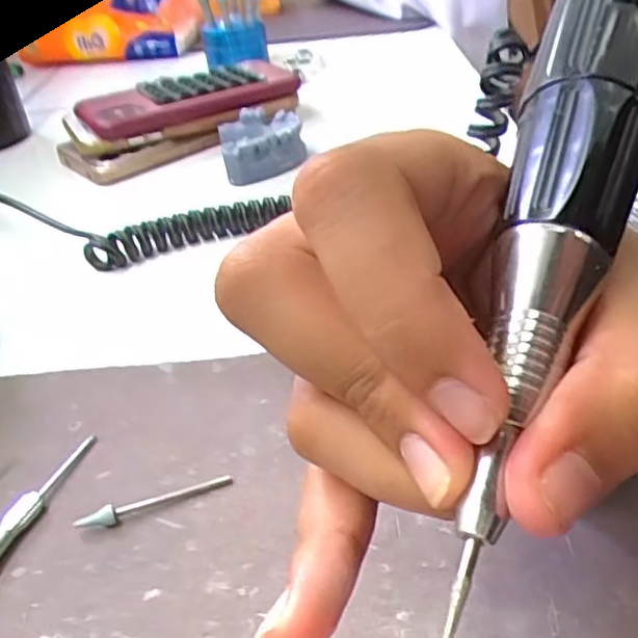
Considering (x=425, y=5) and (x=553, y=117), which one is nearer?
(x=553, y=117)

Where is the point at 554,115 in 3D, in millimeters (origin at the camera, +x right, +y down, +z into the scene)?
(44, -38, 126)

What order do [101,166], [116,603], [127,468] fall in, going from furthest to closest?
[101,166] > [127,468] > [116,603]

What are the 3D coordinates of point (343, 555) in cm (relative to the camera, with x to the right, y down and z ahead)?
(0.4, 4.0, 11.5)

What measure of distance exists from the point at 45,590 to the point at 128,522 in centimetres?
2.9

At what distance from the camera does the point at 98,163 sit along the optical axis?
429 millimetres

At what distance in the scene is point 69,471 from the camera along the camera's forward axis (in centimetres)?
23.1

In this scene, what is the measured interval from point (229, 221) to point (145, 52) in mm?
407

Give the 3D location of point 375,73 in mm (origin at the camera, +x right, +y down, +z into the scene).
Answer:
(64, -279, 771)

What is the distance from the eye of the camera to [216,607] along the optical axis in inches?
7.38

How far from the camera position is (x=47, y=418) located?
0.845ft

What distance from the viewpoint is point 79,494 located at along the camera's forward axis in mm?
225

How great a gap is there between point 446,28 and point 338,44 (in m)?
0.117

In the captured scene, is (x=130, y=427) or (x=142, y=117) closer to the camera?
(x=130, y=427)

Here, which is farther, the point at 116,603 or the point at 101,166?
the point at 101,166

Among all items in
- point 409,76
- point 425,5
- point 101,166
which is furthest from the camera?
point 409,76

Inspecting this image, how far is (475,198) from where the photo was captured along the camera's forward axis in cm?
12.9

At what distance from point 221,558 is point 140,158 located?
30.0 centimetres

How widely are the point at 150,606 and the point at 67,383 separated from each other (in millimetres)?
112

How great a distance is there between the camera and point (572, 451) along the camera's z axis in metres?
0.099

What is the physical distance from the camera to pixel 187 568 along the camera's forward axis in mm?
198

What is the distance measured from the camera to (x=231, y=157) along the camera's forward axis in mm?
401
